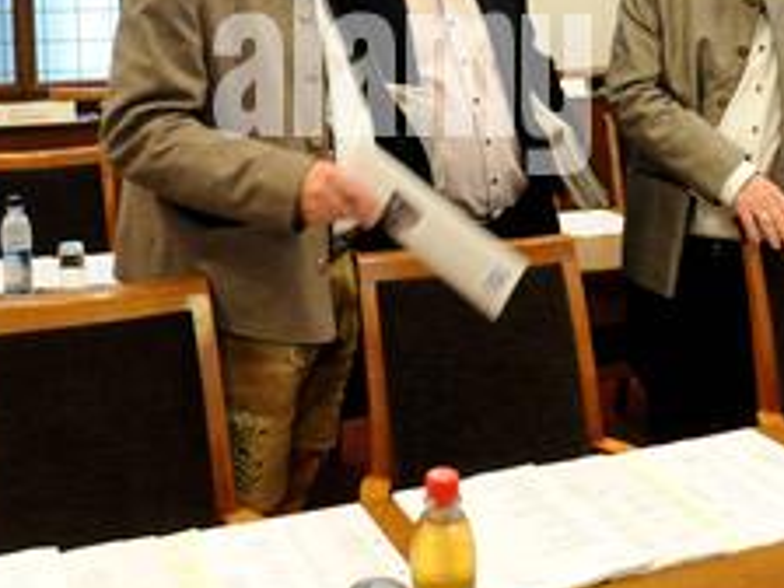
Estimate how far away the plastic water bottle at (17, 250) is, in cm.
255.9
